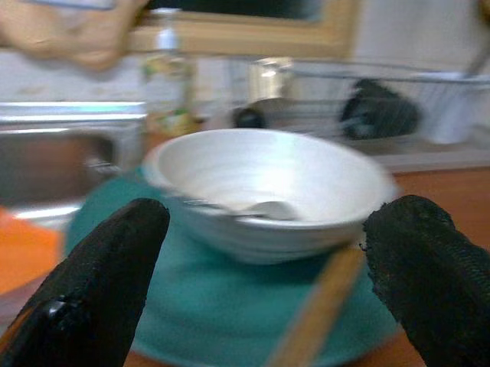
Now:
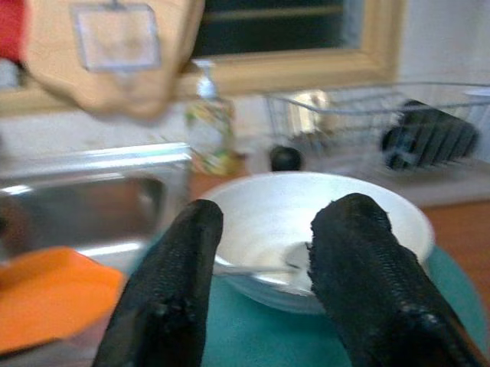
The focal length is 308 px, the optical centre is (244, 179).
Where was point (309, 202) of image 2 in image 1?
[277, 161]
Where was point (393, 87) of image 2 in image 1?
[350, 65]
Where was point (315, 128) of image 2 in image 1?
[278, 95]
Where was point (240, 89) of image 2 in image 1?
[200, 50]
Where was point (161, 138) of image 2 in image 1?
[111, 95]
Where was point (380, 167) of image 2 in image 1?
[337, 136]
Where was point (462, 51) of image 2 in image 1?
[411, 39]
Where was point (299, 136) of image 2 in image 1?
[262, 101]
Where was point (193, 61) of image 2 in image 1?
[150, 13]
